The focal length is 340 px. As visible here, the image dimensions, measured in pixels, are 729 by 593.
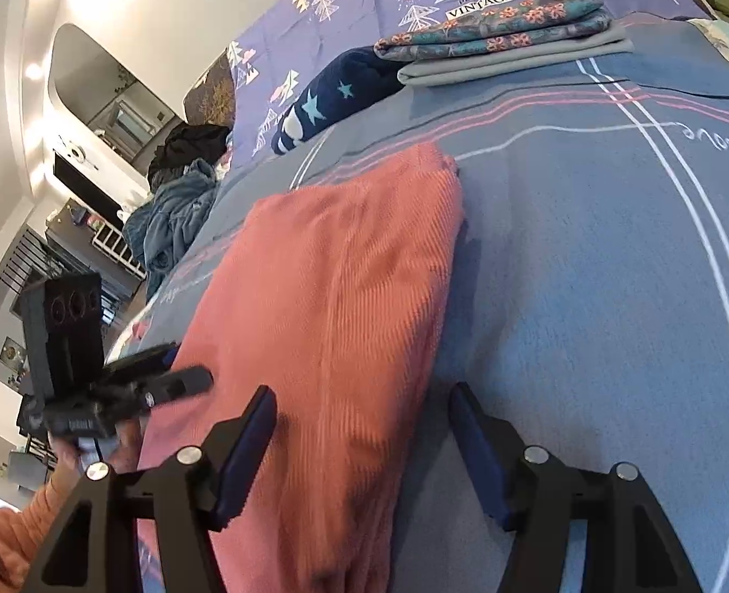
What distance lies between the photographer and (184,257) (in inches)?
19.85

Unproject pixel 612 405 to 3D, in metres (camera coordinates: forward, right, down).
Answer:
(0.081, 0.079, 0.034)

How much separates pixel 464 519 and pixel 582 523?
3.9 centimetres

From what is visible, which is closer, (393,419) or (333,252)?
(393,419)

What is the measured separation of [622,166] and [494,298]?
0.340 ft

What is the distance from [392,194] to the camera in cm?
16.3

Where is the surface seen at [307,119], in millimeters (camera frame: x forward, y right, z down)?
(470, -89, -279)

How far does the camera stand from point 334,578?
0.08 metres

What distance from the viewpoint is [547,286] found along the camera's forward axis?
116 mm

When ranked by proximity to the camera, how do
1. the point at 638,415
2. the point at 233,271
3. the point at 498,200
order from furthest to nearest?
1. the point at 233,271
2. the point at 498,200
3. the point at 638,415

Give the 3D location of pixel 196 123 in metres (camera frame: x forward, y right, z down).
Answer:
(1.321, -0.811, -0.846)

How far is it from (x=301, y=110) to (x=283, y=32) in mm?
822

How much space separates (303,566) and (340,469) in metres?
0.04

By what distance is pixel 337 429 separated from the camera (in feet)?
0.34

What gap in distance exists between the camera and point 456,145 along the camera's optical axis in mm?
202

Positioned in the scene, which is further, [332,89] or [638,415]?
[332,89]

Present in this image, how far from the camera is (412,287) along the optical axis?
4.80 inches

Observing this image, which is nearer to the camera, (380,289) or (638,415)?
(638,415)

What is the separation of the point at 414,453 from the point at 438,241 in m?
0.08

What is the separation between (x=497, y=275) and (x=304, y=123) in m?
0.47

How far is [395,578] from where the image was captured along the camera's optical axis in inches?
3.29

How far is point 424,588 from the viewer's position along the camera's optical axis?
7.7cm

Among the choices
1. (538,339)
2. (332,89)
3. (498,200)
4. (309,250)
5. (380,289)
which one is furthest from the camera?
(332,89)
